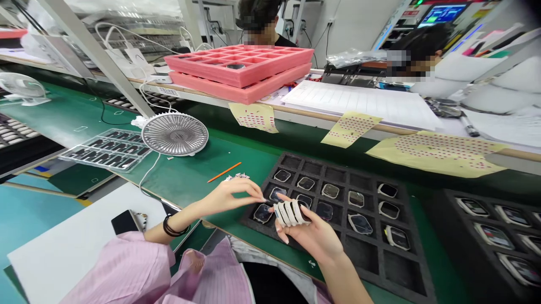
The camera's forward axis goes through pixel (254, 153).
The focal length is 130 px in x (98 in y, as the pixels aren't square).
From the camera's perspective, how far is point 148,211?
570 millimetres

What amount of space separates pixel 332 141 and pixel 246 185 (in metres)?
0.259

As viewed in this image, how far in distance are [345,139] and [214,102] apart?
0.380 meters

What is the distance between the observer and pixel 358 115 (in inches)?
10.34

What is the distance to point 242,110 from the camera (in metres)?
0.389

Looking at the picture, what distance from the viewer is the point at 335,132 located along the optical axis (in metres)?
0.321

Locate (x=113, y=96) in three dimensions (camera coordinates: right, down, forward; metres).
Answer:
(-0.914, -0.489, 0.875)

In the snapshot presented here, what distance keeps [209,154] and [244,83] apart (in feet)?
1.111

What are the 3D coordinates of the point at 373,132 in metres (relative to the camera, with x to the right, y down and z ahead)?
(0.252, -0.058, 0.283)

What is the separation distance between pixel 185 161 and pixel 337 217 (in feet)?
1.680

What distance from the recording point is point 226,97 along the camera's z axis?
0.347 metres

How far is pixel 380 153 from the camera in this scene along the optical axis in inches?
12.69

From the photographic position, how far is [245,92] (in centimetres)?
30.4

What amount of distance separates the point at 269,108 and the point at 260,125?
0.286 ft

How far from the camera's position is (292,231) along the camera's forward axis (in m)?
0.251

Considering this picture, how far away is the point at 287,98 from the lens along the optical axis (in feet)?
1.095

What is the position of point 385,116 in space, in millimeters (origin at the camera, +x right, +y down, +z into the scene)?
(266, -97, 271)
